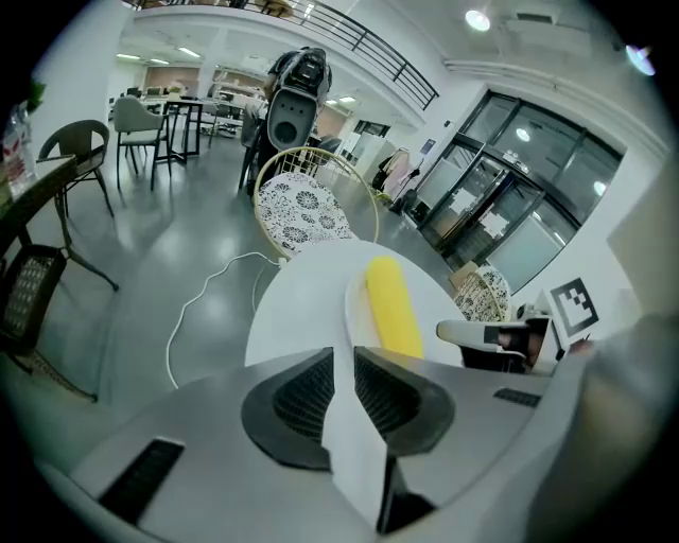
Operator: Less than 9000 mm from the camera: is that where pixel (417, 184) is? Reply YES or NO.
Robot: YES
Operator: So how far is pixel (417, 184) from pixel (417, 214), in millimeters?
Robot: 868
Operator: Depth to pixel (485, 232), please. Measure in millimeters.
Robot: 2639
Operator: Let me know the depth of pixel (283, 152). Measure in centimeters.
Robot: 50.1
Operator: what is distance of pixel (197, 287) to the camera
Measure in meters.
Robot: 0.666
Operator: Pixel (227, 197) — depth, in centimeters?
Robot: 124.0
